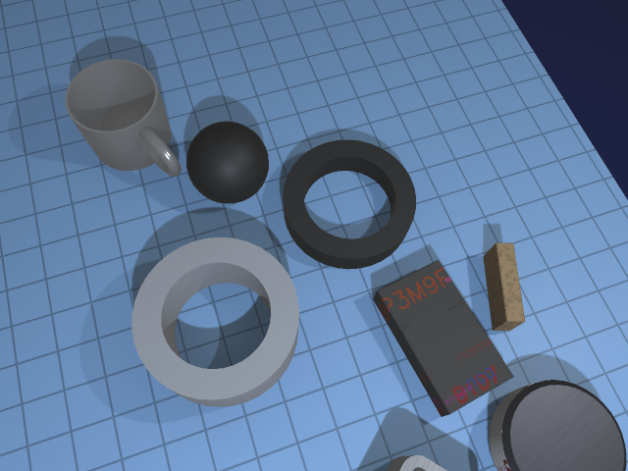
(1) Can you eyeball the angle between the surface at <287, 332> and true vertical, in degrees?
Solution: 90
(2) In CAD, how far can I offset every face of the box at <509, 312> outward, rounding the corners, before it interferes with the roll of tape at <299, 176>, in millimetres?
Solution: 66
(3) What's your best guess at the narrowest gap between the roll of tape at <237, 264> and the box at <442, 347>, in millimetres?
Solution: 62
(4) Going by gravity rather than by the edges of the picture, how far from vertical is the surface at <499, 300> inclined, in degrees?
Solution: 2
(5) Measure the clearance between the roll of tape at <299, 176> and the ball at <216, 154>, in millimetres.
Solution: 16
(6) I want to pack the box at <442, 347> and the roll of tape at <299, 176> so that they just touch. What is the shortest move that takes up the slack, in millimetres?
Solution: 25
